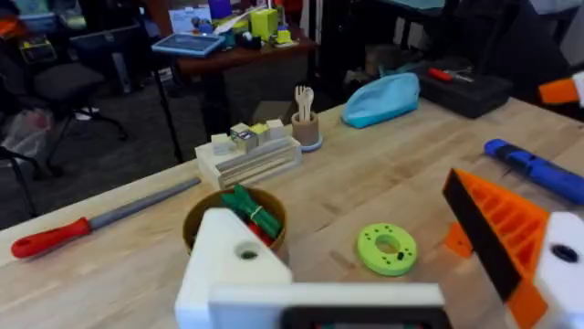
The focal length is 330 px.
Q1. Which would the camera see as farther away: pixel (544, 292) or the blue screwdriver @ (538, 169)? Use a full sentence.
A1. Ranking pixel (544, 292) and the blue screwdriver @ (538, 169) by depth, the farther comes out as the blue screwdriver @ (538, 169).

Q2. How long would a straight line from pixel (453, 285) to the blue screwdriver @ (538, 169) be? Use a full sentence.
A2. The straight-line distance between pixel (453, 285) and the blue screwdriver @ (538, 169) is 0.321 m.

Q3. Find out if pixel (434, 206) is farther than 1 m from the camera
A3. Nope.

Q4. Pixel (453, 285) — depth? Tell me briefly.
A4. Pixel (453, 285) sits 0.468 m from the camera.

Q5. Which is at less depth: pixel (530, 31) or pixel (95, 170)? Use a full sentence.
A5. Looking at pixel (530, 31) and pixel (95, 170), what sits nearer the lens is pixel (530, 31).

